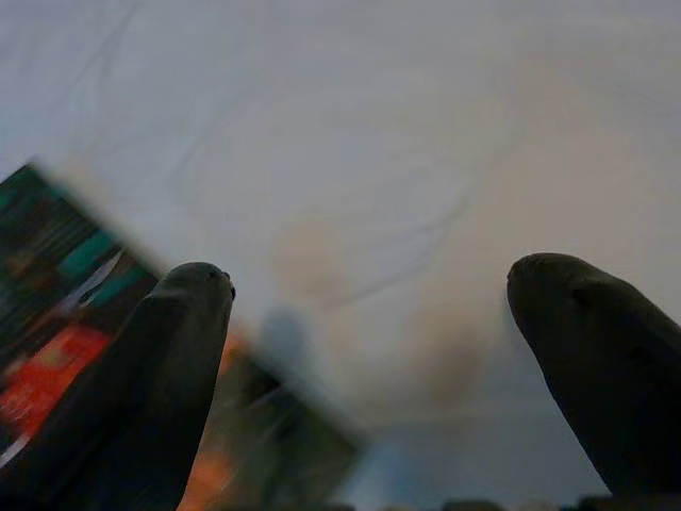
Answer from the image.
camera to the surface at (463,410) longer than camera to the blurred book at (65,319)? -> Nope.
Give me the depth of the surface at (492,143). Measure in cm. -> Around 14.6 centimeters.
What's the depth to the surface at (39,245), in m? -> Around 0.175 meters.
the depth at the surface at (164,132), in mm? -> Around 189 millimeters.
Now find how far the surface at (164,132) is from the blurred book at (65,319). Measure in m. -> Around 0.087 meters.
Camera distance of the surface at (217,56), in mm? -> Around 204 millimeters.
